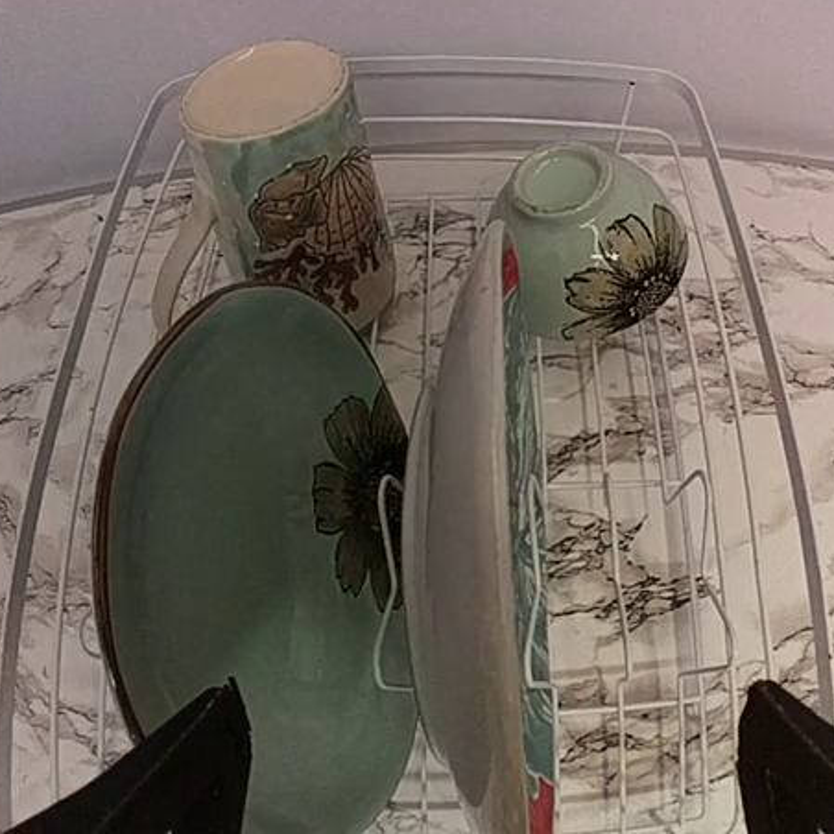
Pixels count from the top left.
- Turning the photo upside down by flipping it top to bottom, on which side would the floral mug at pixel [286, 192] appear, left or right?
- left
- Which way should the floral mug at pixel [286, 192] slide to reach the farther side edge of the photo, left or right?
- right
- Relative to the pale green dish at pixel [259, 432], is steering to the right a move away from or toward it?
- away from
